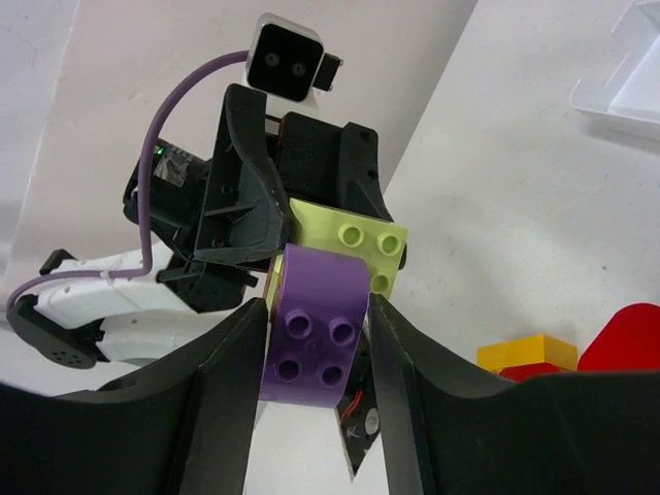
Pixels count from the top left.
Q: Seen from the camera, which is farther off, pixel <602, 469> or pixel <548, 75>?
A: pixel <548, 75>
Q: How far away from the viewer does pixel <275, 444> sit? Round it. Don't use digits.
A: thirty inches
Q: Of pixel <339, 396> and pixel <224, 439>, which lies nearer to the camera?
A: pixel <224, 439>
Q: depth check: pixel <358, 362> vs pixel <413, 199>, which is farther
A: pixel <413, 199>
